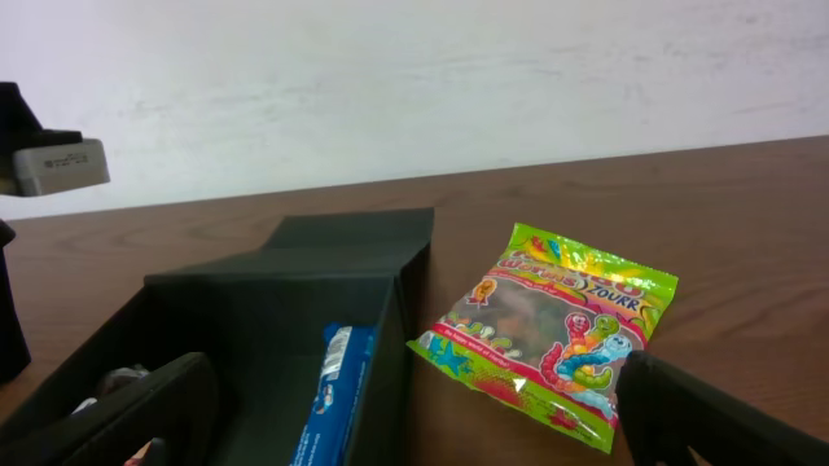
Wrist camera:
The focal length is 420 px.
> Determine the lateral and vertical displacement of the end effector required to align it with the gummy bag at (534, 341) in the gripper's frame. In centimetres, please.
You'd move 8.3cm to the right and 11.6cm down.
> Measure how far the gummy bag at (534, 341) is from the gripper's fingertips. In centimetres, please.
Close to 21.3cm.
